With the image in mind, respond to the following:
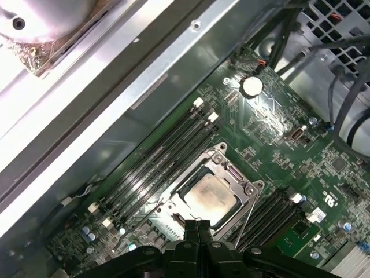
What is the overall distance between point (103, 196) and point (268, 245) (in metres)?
0.178

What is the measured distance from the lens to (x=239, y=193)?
23.3 centimetres

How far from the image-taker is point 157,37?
93 mm

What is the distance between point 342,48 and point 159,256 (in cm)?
26.1

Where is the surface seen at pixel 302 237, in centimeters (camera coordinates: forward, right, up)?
(21.3, 11.1, -8.9)

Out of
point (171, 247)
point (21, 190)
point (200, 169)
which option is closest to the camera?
point (21, 190)

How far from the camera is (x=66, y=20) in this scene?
0.801 ft

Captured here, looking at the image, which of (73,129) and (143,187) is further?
(143,187)

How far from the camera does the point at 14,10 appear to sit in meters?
0.217

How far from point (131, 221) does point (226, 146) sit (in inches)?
5.02

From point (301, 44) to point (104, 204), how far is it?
0.917 feet

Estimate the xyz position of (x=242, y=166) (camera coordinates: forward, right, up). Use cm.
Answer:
(24.1, 6.1, -2.5)

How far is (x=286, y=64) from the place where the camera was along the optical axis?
259 millimetres

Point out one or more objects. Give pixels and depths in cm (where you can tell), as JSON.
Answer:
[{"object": "cpu", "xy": [211, 194], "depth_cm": 23.2}, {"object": "thin wire locking lever", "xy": [248, 217]}]

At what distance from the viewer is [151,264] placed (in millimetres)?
106

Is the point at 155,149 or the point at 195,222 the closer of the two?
the point at 195,222

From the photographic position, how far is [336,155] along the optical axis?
24.1 cm

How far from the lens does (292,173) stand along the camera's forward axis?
240 millimetres
